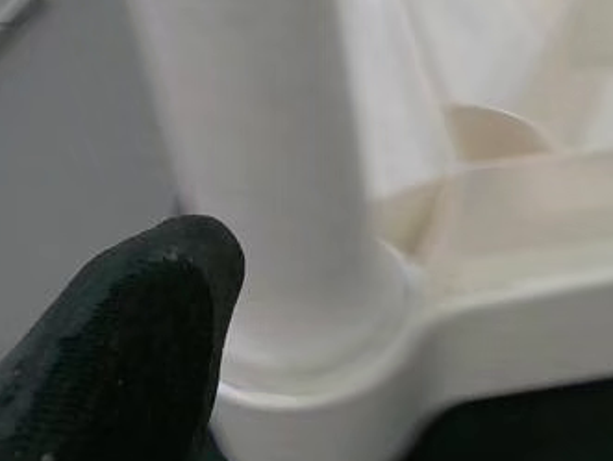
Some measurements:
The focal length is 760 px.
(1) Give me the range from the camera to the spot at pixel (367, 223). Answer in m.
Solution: Maybe 0.159 m.
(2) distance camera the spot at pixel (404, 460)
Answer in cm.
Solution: The spot at pixel (404, 460) sits about 19.0 cm away.
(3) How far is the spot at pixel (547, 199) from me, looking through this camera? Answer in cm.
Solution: It's roughly 18.6 cm from the lens.
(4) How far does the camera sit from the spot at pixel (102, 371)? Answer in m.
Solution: Depth: 0.072 m.
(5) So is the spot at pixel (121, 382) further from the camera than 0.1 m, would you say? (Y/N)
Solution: N
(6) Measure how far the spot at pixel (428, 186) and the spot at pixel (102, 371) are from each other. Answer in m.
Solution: Straight line: 0.130 m.
